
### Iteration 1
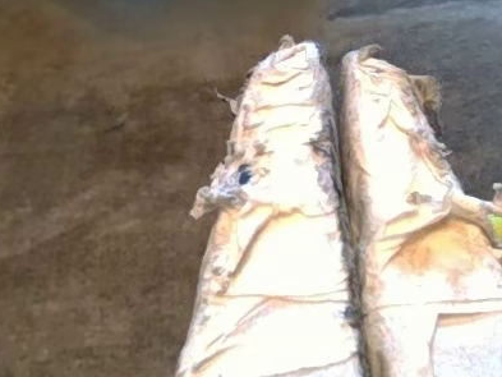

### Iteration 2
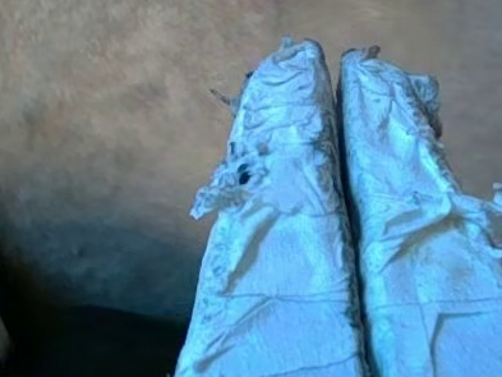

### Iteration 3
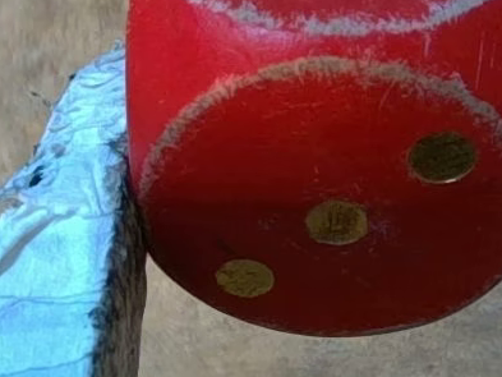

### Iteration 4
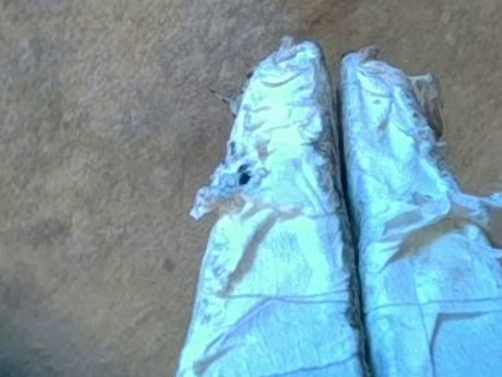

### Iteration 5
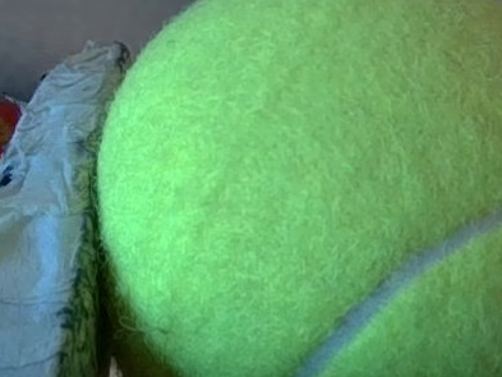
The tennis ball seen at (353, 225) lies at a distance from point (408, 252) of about 0.6 cm.
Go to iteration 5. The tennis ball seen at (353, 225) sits 8.4 cm from the camera.
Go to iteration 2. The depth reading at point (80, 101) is 49.7 cm.
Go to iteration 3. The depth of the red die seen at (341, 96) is 8.5 cm.
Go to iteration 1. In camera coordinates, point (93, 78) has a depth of 109.1 cm.
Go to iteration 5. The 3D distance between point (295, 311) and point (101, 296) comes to 2.6 cm.
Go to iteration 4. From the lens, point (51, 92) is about 54.6 cm away.
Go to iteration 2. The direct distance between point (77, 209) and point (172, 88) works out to 11.8 cm.
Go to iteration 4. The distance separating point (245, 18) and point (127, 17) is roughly 7.8 cm.
